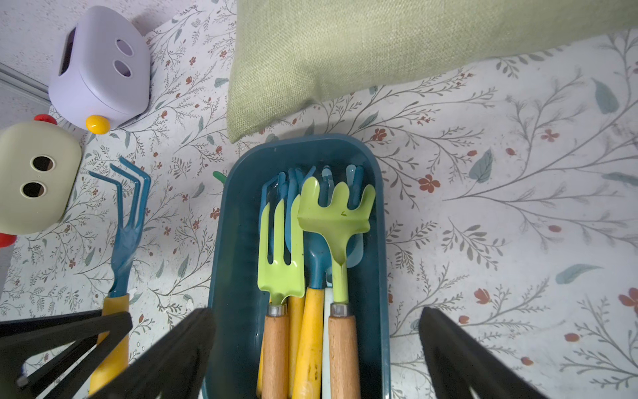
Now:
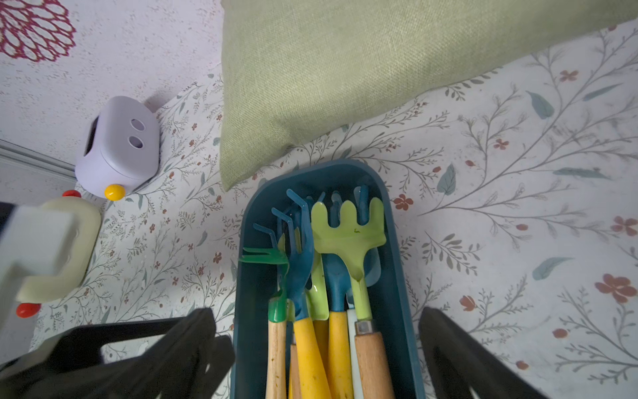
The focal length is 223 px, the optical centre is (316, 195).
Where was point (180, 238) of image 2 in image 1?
[174, 187]
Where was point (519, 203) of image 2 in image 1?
[556, 203]
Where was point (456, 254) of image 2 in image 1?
[478, 246]
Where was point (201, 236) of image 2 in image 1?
[198, 188]
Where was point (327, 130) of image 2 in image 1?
[356, 88]
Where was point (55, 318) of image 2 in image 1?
[33, 251]
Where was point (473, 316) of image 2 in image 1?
[485, 309]
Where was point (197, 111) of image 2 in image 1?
[196, 43]
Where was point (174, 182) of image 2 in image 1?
[168, 123]
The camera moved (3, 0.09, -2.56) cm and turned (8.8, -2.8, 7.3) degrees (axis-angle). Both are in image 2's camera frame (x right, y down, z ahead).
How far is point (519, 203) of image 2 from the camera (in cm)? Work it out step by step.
Same point in image 1: (556, 203)
Lens distortion: small
Without the rotation = (556, 203) rotated by (-8.8, 2.8, -7.3) degrees = (584, 206)
Parallax in x = 584 - 519 = 65 px
Pixels from centre = 584 - 316 = 268 px
Depth = (focal length * move right - pixels from centre * move ahead) / parallax = (223 * 3 - 268 * (-2.56)) / 65 = (669 - (-686.08)) / 65 = 1355.08 / 65 = 20.8 cm
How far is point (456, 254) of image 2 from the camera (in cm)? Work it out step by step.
Same point in image 1: (478, 246)
Lens distortion: small
Without the rotation = (478, 246) rotated by (-8.8, 2.8, -7.3) degrees = (511, 262)
Parallax in x = 511 - 456 = 55 px
Pixels from centre = 511 - 316 = 195 px
Depth = (focal length * move right - pixels from centre * move ahead) / parallax = (223 * 3 - 195 * (-2.56)) / 55 = (669 - (-499.2)) / 55 = 1168.2 / 55 = 21.2 cm
